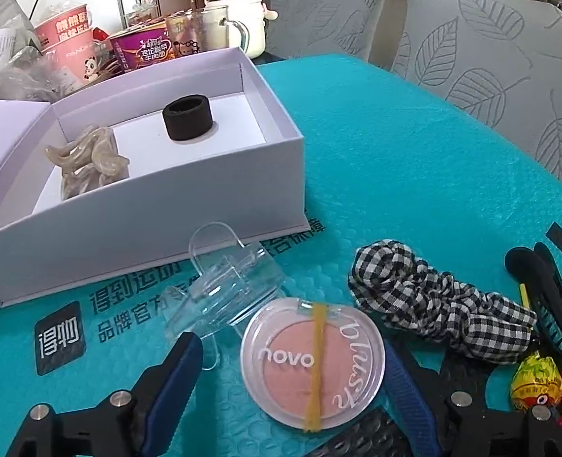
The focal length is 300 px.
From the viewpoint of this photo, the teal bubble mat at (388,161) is 21.1 cm away.
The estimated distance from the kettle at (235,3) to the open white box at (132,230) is 41.7 cm.
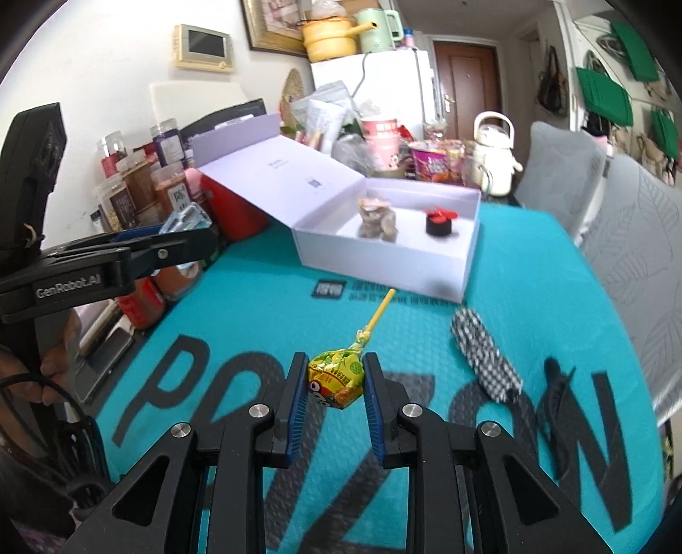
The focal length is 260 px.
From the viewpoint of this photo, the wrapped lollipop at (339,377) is 10.5 cm away.
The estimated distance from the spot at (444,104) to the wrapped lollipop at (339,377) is 412.0 cm.
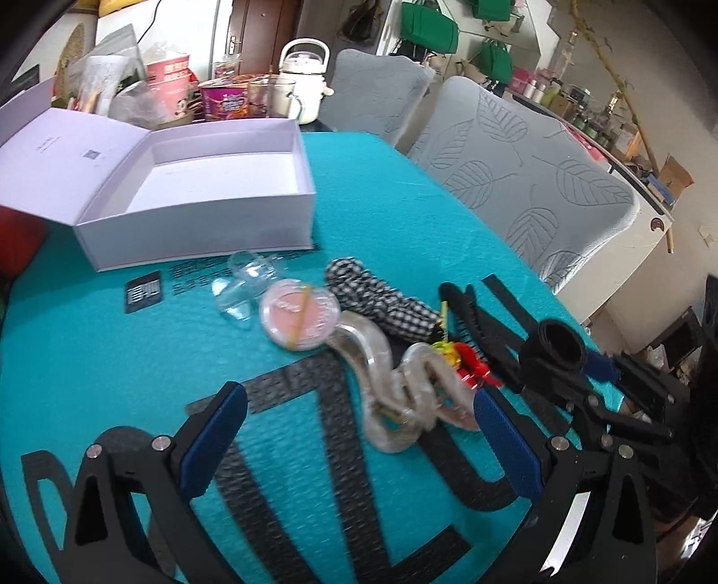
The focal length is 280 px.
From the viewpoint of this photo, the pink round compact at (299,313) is 18.4 cm away.
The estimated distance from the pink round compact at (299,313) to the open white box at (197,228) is 11.2 cm.
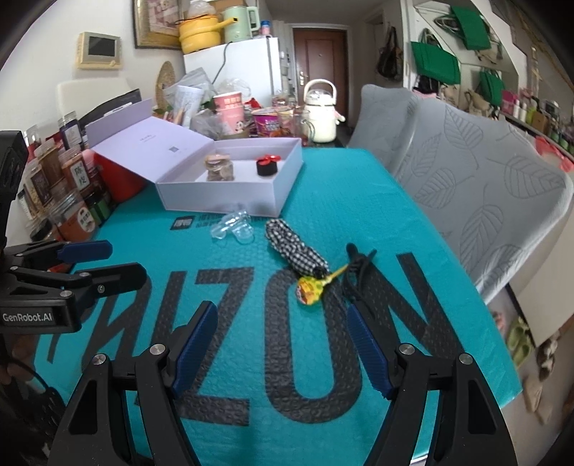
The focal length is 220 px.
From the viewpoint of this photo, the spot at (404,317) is 18.8 cm away.
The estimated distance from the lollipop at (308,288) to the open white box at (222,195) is 20.3 cm.
